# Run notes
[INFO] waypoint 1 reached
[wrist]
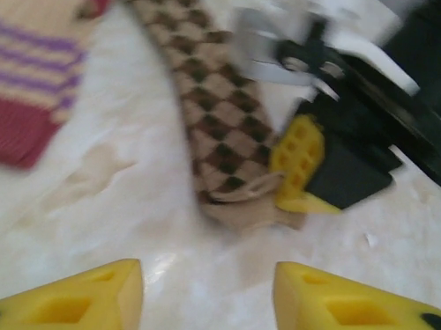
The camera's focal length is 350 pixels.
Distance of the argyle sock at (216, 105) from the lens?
Approximately 27.3cm

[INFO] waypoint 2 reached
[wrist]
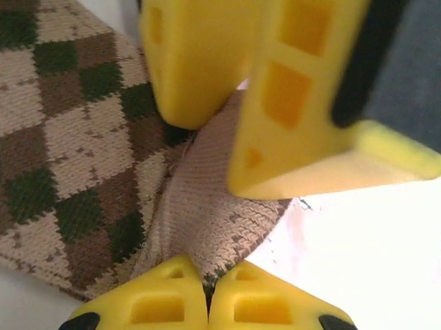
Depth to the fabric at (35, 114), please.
Approximately 9.4cm

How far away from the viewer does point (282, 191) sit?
Approximately 7.1cm

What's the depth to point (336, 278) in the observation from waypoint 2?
Approximately 14.6cm

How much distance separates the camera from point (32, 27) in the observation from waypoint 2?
Approximately 9.8cm

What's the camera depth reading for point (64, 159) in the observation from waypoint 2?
Approximately 9.6cm

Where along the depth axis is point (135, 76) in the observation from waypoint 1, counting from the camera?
Approximately 26.5cm

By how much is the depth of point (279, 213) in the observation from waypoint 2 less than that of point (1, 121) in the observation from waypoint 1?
10.1cm

